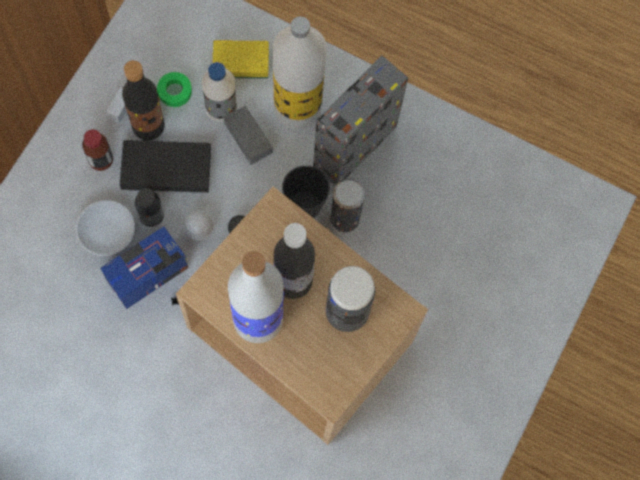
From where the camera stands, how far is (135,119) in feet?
6.637

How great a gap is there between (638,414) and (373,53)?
1121mm

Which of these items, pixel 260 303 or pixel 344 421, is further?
pixel 344 421

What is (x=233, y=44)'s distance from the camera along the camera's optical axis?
214.5 centimetres

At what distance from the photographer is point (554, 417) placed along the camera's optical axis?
108.84 inches

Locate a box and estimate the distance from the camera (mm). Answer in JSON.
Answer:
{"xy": [165, 166], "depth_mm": 2068}

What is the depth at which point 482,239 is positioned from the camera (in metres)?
2.071

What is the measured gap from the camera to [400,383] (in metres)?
1.987

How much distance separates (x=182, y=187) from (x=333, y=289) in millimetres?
508

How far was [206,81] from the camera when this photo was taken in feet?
6.599

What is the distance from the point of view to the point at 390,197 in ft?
6.855

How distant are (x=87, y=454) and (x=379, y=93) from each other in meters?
0.765

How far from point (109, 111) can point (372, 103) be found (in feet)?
1.621

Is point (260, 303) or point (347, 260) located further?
point (347, 260)

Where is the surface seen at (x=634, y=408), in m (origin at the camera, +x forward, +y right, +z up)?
(2.777, 0.746, -0.400)

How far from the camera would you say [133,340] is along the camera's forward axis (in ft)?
6.546

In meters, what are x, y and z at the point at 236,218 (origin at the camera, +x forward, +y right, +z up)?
(2.026, -0.144, 0.037)

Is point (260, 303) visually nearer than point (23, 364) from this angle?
Yes
